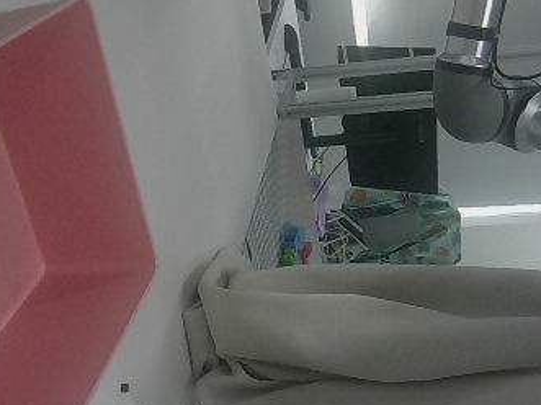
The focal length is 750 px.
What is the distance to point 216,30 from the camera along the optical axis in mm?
1308

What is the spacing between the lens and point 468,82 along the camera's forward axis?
121.8cm

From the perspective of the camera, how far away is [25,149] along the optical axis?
617mm

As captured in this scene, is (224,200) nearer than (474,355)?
No

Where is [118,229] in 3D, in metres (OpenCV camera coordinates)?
(-0.128, 0.023, 0.639)

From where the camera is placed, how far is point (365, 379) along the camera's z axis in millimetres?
1004

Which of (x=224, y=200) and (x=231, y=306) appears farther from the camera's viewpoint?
(x=224, y=200)

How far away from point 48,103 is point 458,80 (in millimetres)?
798

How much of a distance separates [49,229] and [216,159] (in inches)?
24.20

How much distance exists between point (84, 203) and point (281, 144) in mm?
1238

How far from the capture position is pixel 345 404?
996 mm

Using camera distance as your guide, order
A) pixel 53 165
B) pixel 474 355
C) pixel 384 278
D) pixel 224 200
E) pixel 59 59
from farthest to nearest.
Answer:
pixel 224 200 > pixel 384 278 > pixel 474 355 > pixel 53 165 > pixel 59 59

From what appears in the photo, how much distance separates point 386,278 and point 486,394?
0.689 feet

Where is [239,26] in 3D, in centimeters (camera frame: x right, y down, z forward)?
(-6.0, -34.4, 149.3)

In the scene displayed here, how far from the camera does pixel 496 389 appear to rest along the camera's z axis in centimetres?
98.3

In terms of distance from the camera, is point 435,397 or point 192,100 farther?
point 192,100

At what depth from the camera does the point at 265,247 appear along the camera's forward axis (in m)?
1.577

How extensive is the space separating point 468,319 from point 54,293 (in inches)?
23.16

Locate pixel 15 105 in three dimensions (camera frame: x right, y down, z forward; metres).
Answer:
(-0.199, -0.076, 0.601)

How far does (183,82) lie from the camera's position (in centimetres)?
110.9

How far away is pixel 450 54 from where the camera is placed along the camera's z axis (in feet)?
4.007

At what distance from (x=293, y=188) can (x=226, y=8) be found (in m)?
0.665

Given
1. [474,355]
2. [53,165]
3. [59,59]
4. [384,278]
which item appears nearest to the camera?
[59,59]
